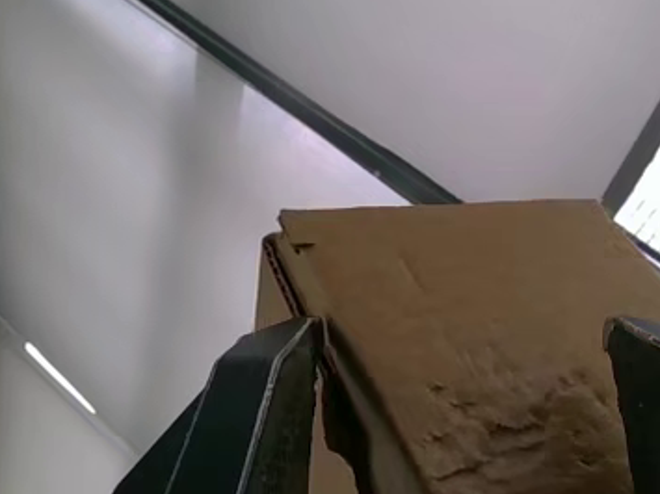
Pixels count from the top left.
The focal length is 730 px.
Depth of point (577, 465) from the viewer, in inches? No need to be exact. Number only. 4
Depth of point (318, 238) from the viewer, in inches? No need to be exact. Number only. 5
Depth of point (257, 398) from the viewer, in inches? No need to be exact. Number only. 3
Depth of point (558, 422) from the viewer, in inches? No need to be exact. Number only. 4
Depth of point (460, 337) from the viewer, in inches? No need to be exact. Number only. 4
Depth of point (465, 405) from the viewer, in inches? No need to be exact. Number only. 4
